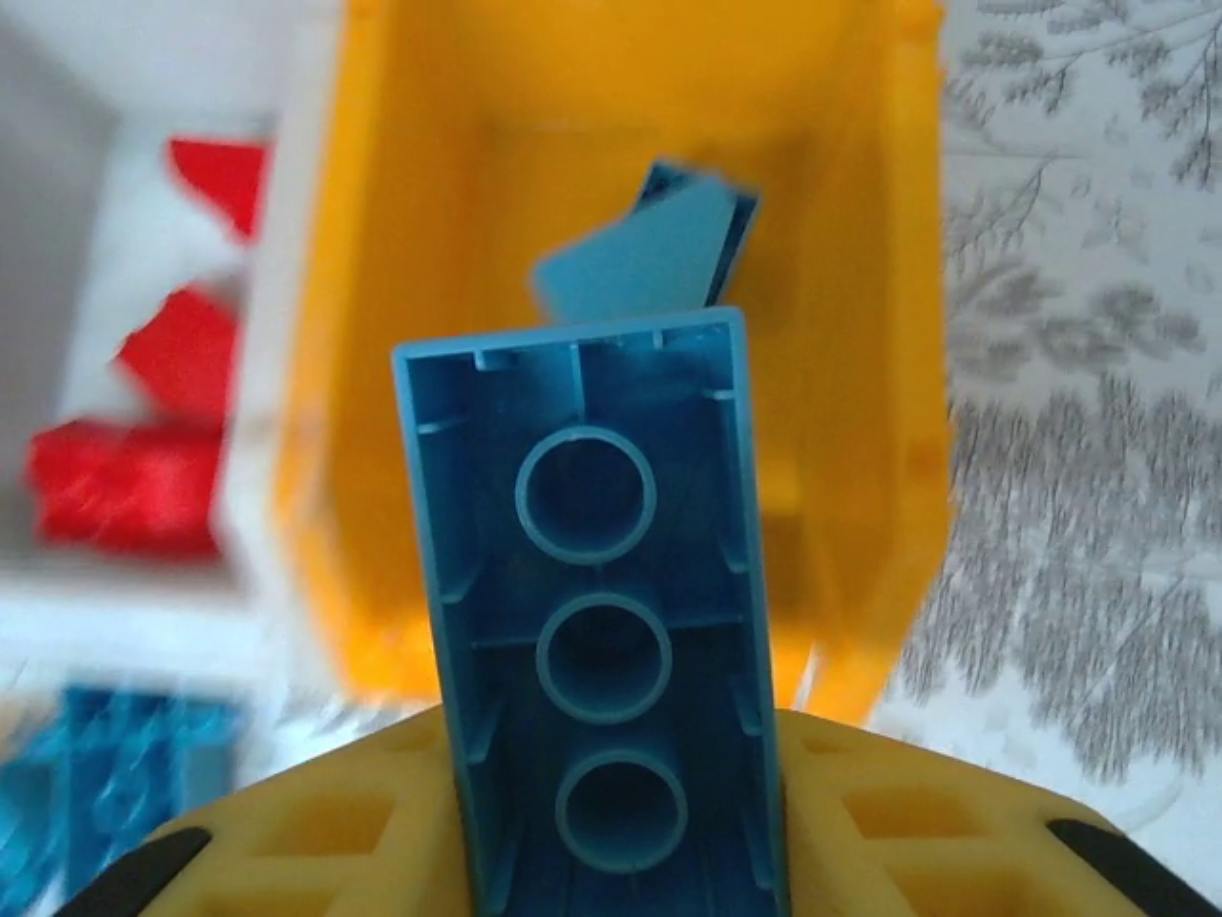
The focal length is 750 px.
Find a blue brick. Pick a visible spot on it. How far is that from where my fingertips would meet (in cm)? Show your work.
Where the fingertips would meet: pixel (626, 742), depth ≈ 9.3 cm
Blue brick: pixel (583, 459), depth ≈ 7.8 cm
Forward = object depth - fingertip depth = 7.8 - 9.3 = -1.5 cm
Right of the fingertips ≈ -0.5 cm
Down from the fingertips ≈ -3.5 cm
Total distance = sqrt(forward^2 + right^2 + down^2) = sqrt((-1.5)^2 + (-0.5)^2 + (-3.5)^2) = 3.8 cm
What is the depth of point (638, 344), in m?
0.074
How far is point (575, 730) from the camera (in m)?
0.078
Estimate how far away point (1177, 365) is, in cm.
21.0
